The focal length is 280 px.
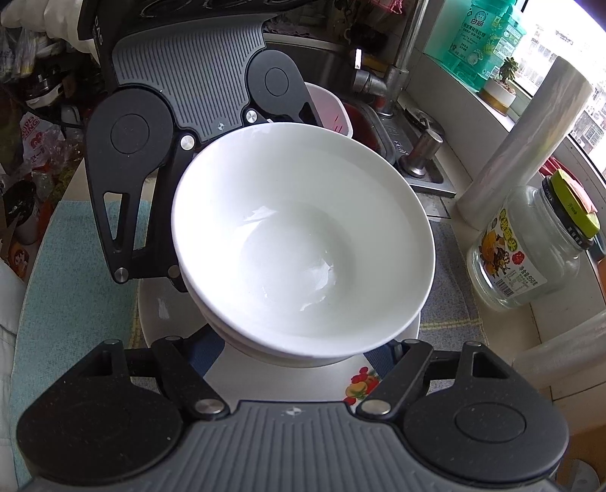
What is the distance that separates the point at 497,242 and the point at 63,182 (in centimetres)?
153.5

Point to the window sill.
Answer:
(503,113)

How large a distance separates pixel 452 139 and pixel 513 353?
0.369 meters

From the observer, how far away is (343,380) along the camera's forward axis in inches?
6.42

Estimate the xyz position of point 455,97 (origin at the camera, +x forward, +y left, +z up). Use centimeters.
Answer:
(38.4, -29.3, 29.2)

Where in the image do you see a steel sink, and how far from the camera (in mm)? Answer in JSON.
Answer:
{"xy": [424, 181], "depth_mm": 322}

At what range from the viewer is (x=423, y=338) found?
0.216m

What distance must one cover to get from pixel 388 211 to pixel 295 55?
2.465 feet

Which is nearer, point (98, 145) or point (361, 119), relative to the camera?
point (98, 145)

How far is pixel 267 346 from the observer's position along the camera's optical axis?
0.078 metres

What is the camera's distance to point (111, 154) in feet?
0.307

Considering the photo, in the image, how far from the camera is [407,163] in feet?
1.135

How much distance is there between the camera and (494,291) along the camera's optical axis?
0.239 m

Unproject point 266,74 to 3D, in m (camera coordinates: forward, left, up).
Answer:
(0.132, 0.015, 0.103)

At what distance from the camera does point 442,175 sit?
0.346 metres

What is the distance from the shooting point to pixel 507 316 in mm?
250

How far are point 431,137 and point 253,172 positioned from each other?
29.1 centimetres

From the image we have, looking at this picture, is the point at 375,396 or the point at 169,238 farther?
the point at 169,238

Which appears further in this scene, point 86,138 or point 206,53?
point 206,53
